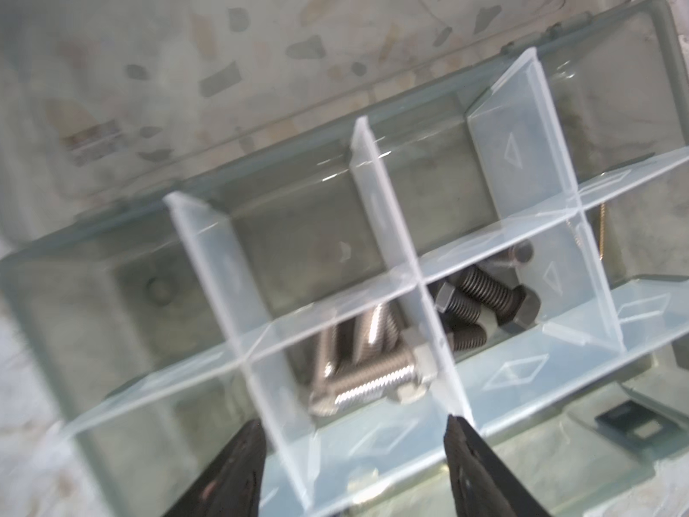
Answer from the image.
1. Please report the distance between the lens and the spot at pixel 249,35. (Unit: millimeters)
Its depth is about 165 mm.
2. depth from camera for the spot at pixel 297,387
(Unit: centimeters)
Approximately 16.5 cm.
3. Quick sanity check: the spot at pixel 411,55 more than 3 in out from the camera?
Yes.
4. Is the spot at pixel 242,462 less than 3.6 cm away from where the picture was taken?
No.
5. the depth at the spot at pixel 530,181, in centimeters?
The camera is 13.4 cm from the spot at pixel 530,181.
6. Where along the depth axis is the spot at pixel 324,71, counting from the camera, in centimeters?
I'd say 16.7 cm.
